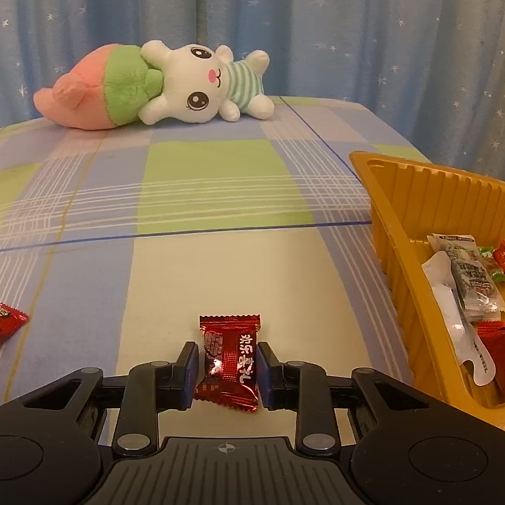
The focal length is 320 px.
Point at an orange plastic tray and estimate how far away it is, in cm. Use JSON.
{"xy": [415, 198], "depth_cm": 21.8}
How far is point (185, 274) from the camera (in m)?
0.214
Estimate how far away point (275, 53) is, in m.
0.545
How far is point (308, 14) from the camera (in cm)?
44.9
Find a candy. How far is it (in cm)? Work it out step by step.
Location: (230, 338)
Opposite edges: (226, 405), (228, 316)
Size in the image = √((228 - 226)² + (405 - 316)²) = 89 px
Actual size ≈ 4.4 cm
Depth = focal length · actual size / size in the image = 320 · 4.4 / 89 = 15.8 cm
